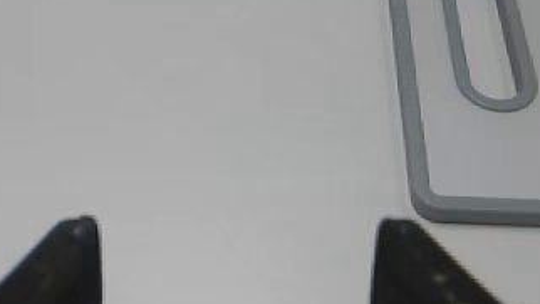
How far is it, along the gripper's heading, from the fingertips to the board located at (426, 120), in cm? Number only.
Answer: 26.2
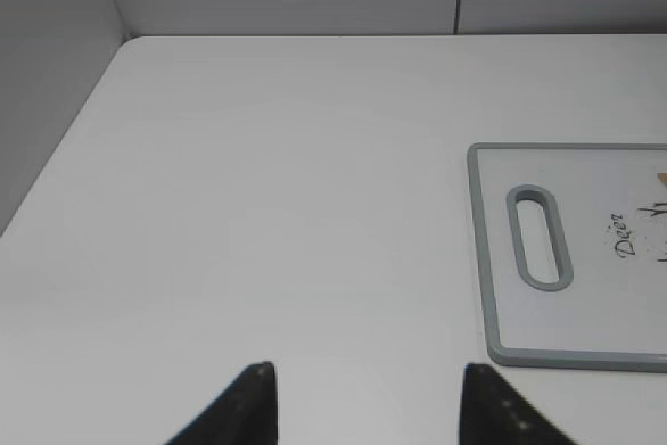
How far is it, along the gripper's heading, from the fingertips to the board located at (594, 354), in cm? Number only.
Answer: 22.0
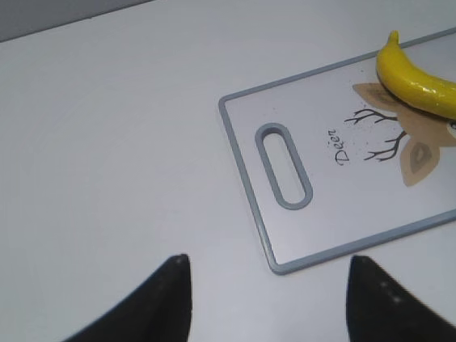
How far is it, along the gripper's heading, from the fingertips to the slot handle located at (283, 165), in cm? Number only.
Answer: 30.5
